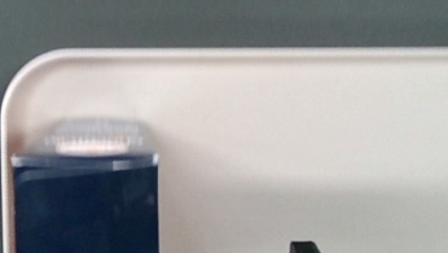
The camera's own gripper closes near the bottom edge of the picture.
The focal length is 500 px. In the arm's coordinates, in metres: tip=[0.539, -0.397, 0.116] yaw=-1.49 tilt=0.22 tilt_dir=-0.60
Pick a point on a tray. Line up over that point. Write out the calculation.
Tray: at (380, 155)
Where the gripper would land: (138, 243)
Error right in the picture ≈ 0.145 m
Error up in the picture ≈ 0.009 m
Picture right, in the arm's axes = (cos(yaw), sin(yaw)) = (cos(-1.49), sin(-1.49)) = (0.081, -0.997)
Picture up, in the arm's axes = (-sin(yaw), cos(yaw)) = (0.997, 0.081)
Move = error right × picture right + error up × picture up = 0.145 × (0.081, -0.997) + 0.009 × (0.997, 0.081) = (0.021, -0.144) m
Target = tip + move = (0.539, -0.397) + (0.021, -0.144) = (0.560, -0.541) m
Distance to move = √(0.021² + (-0.144)²) = 0.146 m
Lined up to begin with (within 0.02 m)? 0.146 ≥ 0.02, so no
